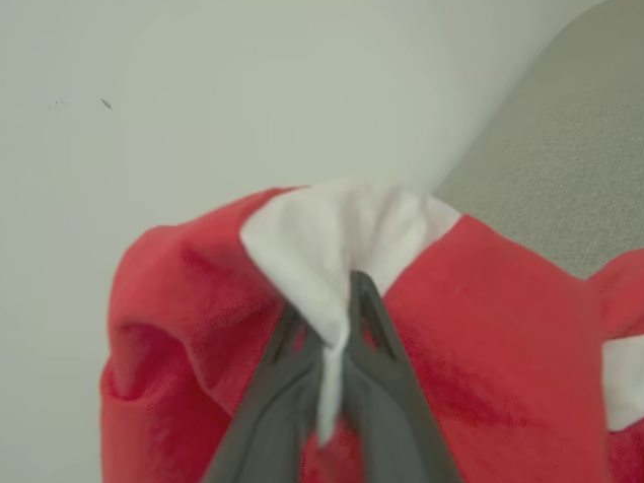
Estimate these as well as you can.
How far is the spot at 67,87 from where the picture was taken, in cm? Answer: 31.7cm
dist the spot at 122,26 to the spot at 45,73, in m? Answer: 0.062m
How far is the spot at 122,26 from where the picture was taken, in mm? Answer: 338mm
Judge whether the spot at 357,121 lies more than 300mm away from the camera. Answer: yep
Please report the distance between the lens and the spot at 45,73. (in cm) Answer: 30.7cm
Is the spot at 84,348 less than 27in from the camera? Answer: yep
